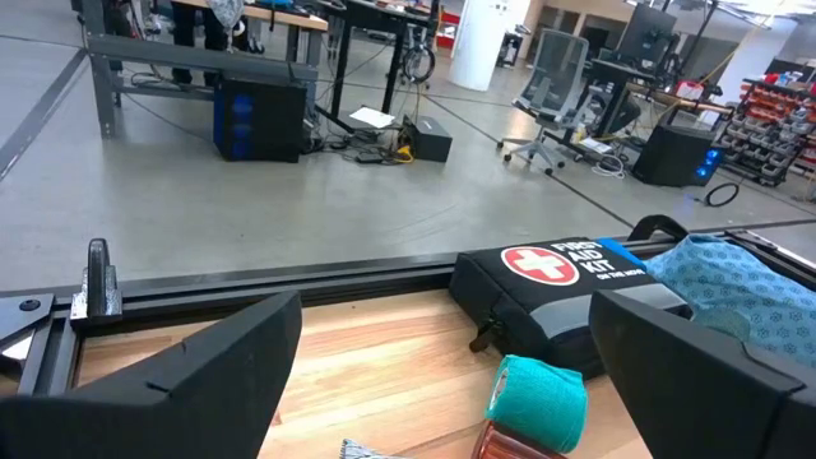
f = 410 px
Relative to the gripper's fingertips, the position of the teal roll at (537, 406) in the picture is lower.
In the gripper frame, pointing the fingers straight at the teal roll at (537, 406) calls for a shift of 6.6 centimetres right and 13.0 centimetres down.
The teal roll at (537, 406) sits 17.9 centimetres from the gripper's fingertips.
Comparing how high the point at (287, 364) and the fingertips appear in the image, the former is lower.
